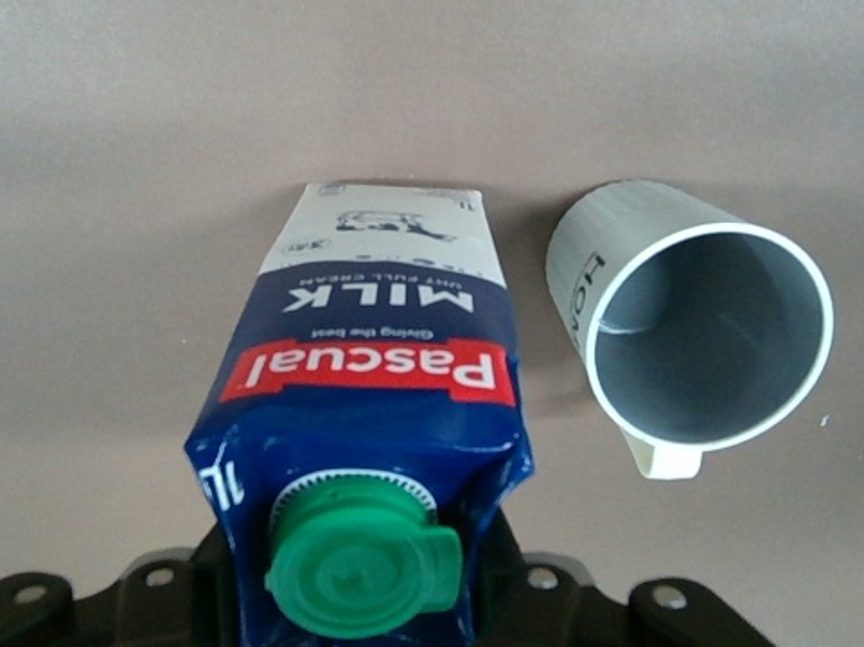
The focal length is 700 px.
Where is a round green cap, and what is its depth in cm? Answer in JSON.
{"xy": [363, 561], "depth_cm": 12.4}
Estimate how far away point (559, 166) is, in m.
0.307
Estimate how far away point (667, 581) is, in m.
0.112
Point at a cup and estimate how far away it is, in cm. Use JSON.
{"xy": [696, 310], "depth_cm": 31.3}
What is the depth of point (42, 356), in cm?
34.0
